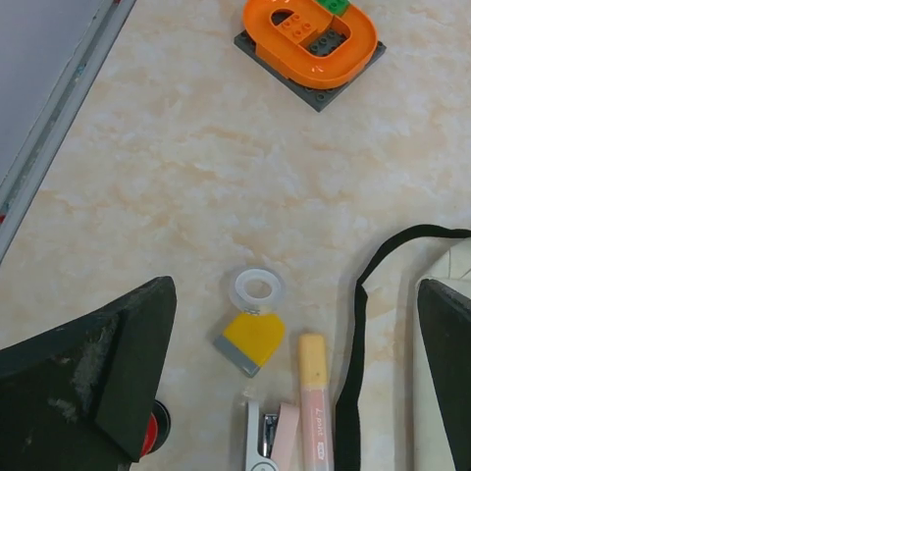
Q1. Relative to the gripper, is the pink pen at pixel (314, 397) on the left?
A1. No

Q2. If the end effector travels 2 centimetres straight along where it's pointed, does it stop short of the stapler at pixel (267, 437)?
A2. No

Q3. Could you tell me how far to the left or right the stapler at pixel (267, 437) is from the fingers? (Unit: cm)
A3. Left 2.0 centimetres

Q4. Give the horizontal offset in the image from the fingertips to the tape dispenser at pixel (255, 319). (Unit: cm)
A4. Left 3.2 centimetres

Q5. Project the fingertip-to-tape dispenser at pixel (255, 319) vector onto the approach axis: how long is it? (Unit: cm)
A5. 9.5 centimetres

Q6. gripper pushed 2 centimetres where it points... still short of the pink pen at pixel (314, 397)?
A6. Yes

